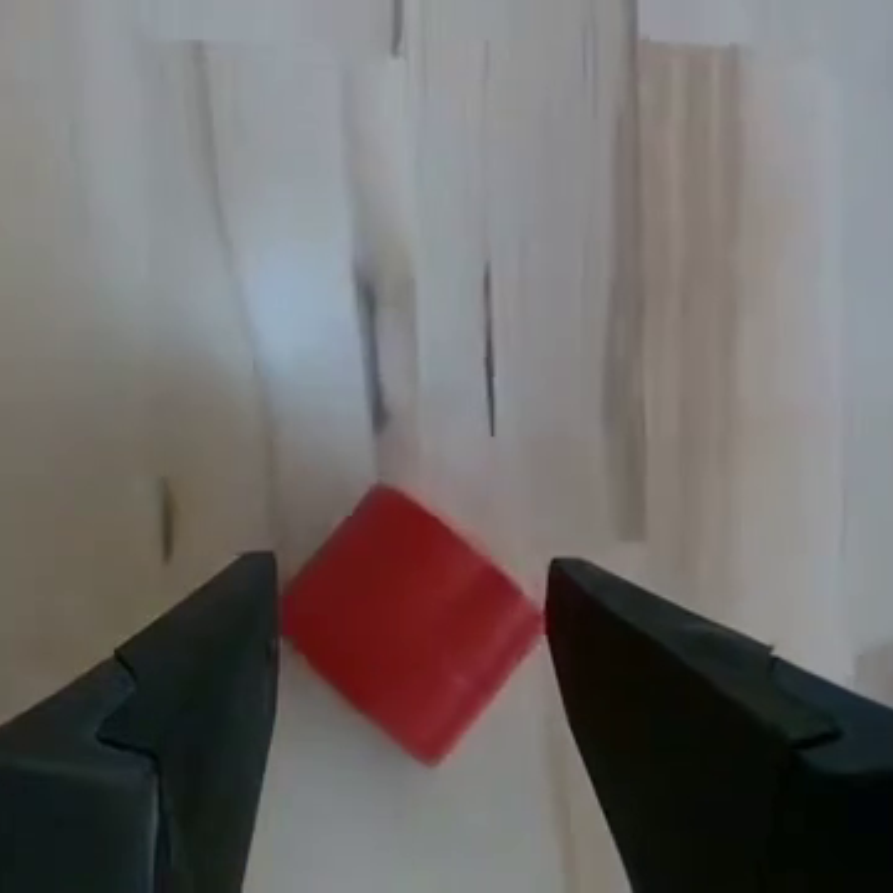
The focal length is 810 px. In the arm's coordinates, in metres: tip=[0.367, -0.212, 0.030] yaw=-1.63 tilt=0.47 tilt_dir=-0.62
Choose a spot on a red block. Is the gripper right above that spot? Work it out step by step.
Red block: pixel (405, 618)
Spot straight below the gripper: (392, 575)
Error right in the image: about 0.001 m
Error up in the image: about -0.006 m
Image right, in the arm's axes = (cos(yaw), sin(yaw)) = (cos(-1.63), sin(-1.63)) = (-0.059, -0.998)
Image up, in the arm's axes = (-sin(yaw), cos(yaw)) = (0.998, -0.059)
Move = error right * image right + error up * image up = 0.001 * (-0.059, -0.998) + (-0.006) * (0.998, -0.059) = (-0.006, -0.001) m
New position = tip + move = (0.367, -0.212) + (-0.006, -0.001) = (0.361, -0.213) m
Length of the move = sqrt((-0.006)^2 + (-0.001)^2) = 0.006 m
Lined up (within 0.02 m)? 0.006 < 0.02, so yes
